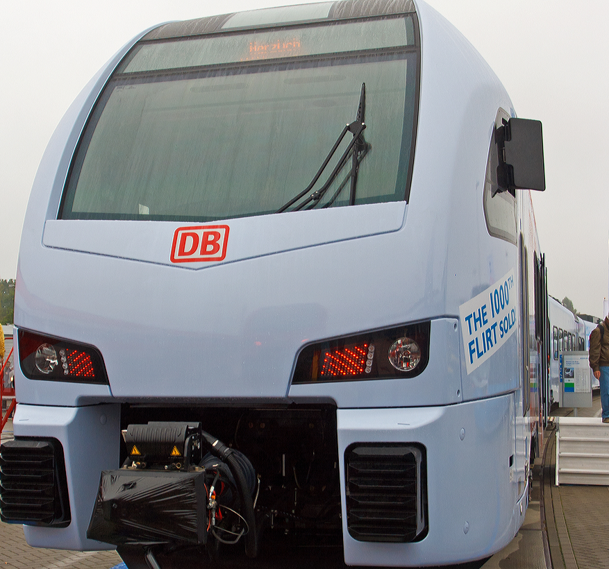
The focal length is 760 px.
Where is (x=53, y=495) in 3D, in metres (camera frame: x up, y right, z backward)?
(-0.89, -1.05, -3.17)

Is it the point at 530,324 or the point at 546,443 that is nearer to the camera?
the point at 530,324

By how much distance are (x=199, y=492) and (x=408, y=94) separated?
1.93 m

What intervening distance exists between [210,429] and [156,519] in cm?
71

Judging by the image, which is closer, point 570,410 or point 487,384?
point 487,384

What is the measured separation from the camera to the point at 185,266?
10.3 ft

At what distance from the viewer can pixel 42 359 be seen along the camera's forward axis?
331 cm

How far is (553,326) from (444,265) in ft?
41.2

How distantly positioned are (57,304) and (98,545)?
105 centimetres

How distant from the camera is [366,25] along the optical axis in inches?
149

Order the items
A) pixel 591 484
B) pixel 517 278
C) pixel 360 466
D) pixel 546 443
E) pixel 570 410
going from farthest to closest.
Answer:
pixel 570 410
pixel 546 443
pixel 591 484
pixel 517 278
pixel 360 466

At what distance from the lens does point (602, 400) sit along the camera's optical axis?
9454 millimetres

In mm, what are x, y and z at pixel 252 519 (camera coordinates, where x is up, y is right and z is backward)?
(-947, -210, -3037)

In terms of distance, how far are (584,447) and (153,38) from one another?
720 cm

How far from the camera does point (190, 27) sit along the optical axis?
418 centimetres

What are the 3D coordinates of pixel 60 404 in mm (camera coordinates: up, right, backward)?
(-517, -1048, -3249)

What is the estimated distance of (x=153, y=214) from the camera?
134 inches

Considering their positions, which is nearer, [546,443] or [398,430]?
[398,430]

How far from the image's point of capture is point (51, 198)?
3.56m

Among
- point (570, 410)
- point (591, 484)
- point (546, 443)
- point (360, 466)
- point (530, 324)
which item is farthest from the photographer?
point (570, 410)

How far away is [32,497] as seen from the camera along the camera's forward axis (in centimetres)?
319

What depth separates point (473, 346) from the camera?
3106 millimetres

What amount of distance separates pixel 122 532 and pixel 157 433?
403mm
